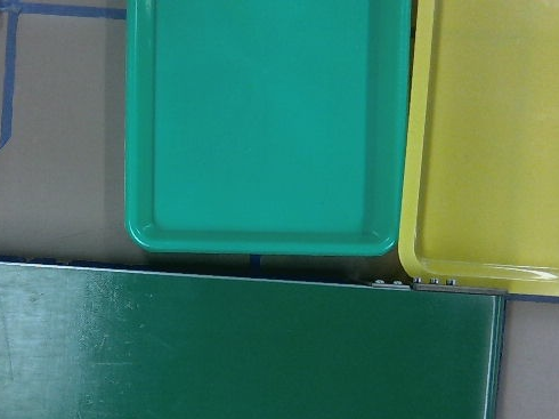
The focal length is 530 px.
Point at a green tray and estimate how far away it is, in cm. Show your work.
Location: (267, 103)
Opposite edges: (127, 123), (405, 128)
Apparent size = √((405 - 127)² + (128 - 123)²) = 278 px
Actual size ≈ 24.9 cm
Distance = focal length × actual size / apparent size = 530 × 24.9 / 278 = 47.5 cm
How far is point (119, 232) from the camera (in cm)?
50.8
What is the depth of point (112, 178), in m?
0.505
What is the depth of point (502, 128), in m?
0.496
